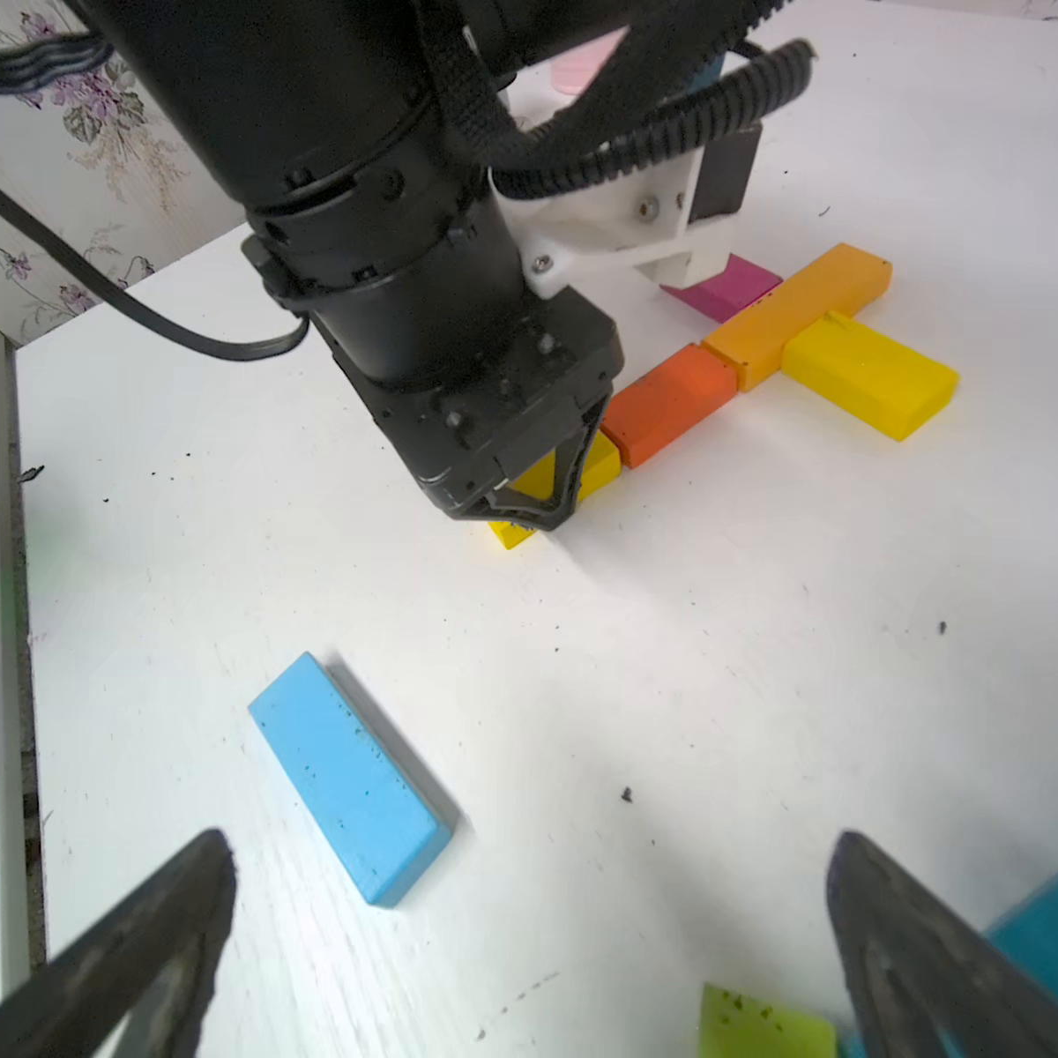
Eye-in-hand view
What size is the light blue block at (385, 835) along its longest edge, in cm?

8.5 cm.

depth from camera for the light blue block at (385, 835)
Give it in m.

0.184 m.

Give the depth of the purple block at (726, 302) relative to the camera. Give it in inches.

11.5 in.

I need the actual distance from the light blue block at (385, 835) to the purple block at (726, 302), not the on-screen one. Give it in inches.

10.3 in.

